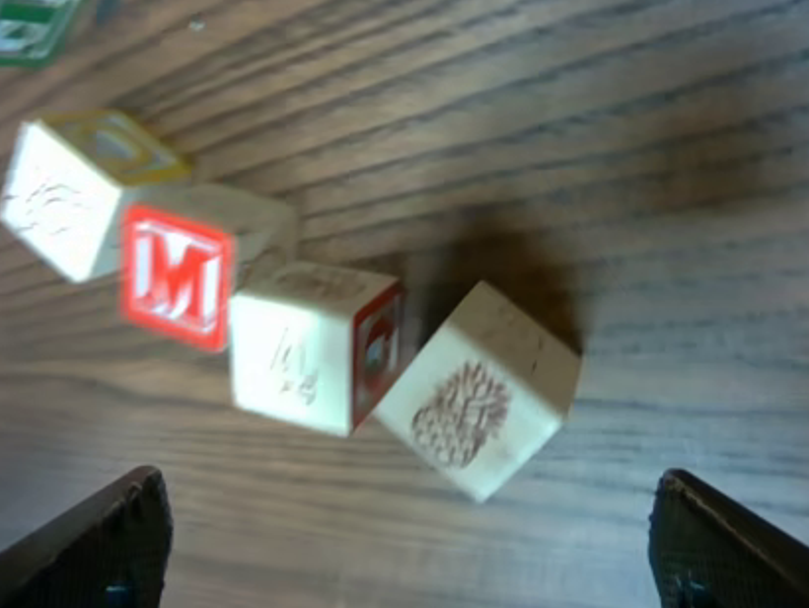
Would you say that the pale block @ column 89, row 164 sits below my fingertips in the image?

no

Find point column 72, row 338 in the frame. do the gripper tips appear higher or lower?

lower

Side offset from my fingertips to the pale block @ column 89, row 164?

left by 0.074 m

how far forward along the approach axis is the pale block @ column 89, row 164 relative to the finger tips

0.072 m

